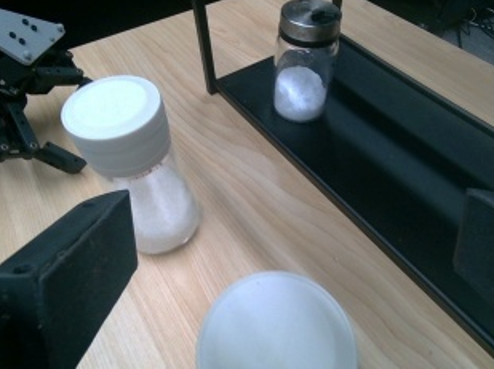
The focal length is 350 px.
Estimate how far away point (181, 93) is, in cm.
40.8
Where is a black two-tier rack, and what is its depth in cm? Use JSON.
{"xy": [416, 170], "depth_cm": 31.9}
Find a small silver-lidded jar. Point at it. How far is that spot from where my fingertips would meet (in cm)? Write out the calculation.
Where the fingertips would meet: at (287, 198), depth ≈ 11.2 cm
Small silver-lidded jar: at (306, 58), depth ≈ 29.9 cm
Ahead = object depth - fingertip depth = 29.9 - 11.2 = 18.7 cm
Right of the fingertips ≈ 3.1 cm
Down from the fingertips ≈ -10.9 cm
Total distance = √(ahead² + right² + down²) = √(18.7² + 3.1² + (-10.9)²) = 21.9 cm
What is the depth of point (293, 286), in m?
0.127
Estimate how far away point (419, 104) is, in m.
0.380
